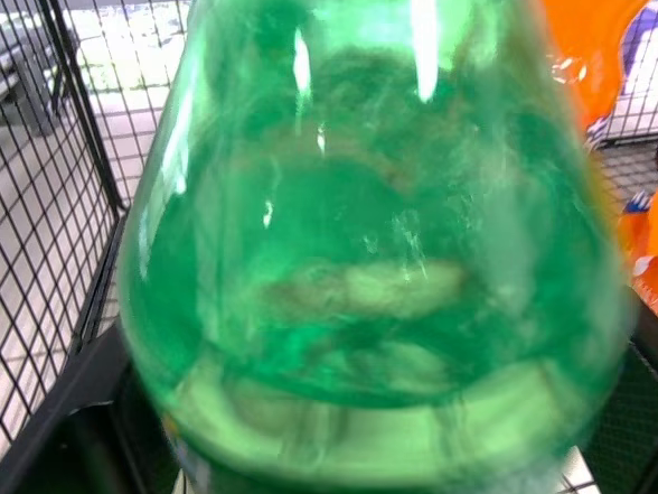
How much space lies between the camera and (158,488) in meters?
0.07

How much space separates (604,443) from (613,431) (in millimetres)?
12

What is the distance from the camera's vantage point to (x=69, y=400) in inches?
2.41

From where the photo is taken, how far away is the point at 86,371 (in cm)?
6.6

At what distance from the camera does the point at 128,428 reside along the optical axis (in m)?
0.06

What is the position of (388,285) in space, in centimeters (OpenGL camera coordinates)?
(0.8, -0.5, -5.7)

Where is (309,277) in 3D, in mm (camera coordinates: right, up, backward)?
(-3, -4, -65)

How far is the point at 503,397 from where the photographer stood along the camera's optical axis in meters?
0.07

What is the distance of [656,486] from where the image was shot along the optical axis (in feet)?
0.20

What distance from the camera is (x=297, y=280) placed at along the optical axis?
2.48 inches

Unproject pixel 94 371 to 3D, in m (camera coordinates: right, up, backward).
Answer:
(-0.035, -0.019, -0.066)

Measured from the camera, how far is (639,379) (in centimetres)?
6.1

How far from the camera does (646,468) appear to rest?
66 millimetres
